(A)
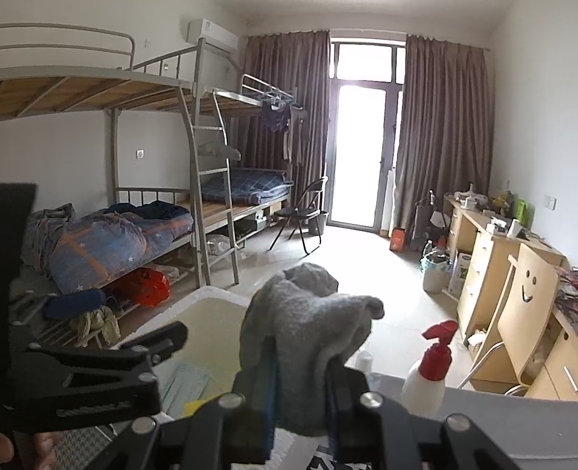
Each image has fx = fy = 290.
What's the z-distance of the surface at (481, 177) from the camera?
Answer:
9.5 ft
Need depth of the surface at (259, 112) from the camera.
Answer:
9.7 ft
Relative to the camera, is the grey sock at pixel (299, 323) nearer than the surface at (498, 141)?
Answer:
yes
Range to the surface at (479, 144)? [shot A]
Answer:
9.3 ft
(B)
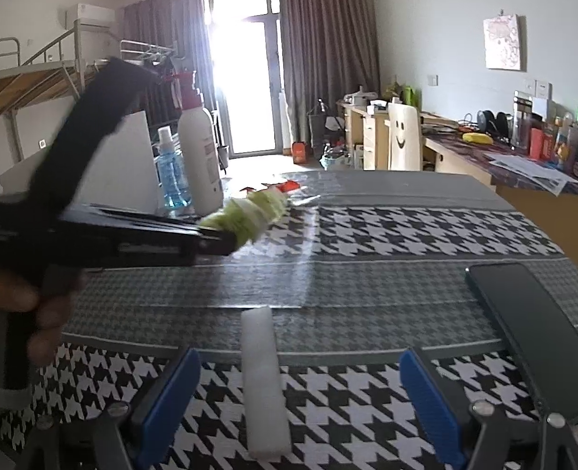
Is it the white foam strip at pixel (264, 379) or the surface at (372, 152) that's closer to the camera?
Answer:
the white foam strip at pixel (264, 379)
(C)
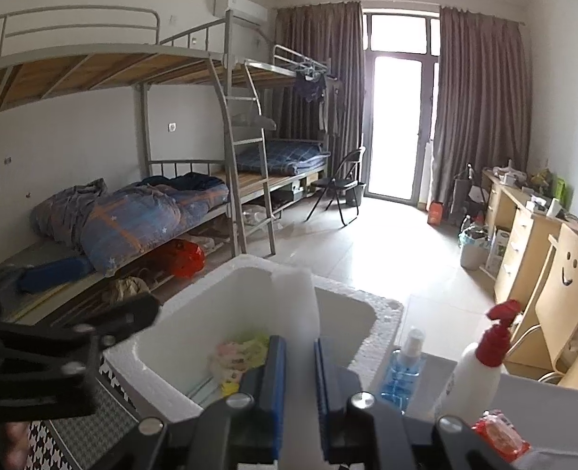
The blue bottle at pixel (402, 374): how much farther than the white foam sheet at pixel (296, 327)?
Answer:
0.4 ft
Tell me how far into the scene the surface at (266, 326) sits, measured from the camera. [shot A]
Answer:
0.4 ft
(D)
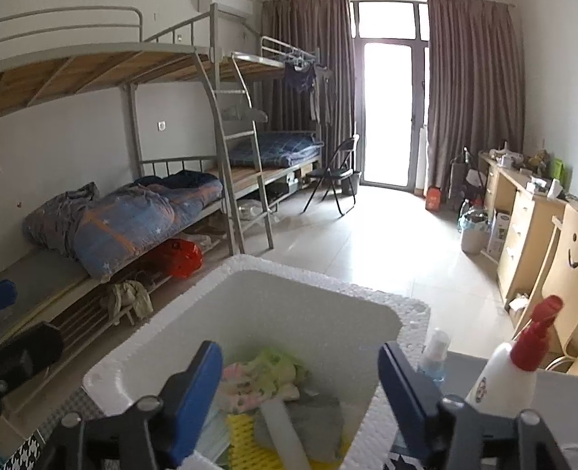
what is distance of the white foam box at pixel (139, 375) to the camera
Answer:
0.5 ft
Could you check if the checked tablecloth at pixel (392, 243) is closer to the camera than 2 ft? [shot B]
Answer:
yes
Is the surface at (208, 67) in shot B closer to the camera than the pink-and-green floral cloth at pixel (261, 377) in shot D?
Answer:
no
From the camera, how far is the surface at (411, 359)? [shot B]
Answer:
0.3 ft
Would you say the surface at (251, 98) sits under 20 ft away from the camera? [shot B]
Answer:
yes
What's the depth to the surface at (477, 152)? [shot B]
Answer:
2.3 ft
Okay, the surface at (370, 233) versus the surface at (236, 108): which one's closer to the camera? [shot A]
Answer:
the surface at (236, 108)
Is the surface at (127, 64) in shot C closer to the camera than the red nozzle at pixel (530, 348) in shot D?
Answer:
no
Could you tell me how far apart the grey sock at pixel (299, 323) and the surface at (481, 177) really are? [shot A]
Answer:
12.2 ft
